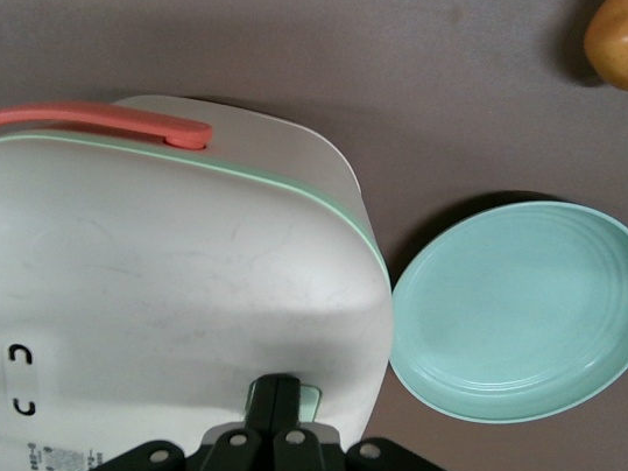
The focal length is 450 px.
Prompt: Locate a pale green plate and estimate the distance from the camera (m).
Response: (523, 307), 0.350 meters

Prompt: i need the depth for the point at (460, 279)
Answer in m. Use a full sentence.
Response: The distance between the lens and the point at (460, 279) is 0.340 meters.

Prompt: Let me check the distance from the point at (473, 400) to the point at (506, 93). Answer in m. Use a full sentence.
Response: As the crow flies, the point at (473, 400) to the point at (506, 93) is 0.247 meters.

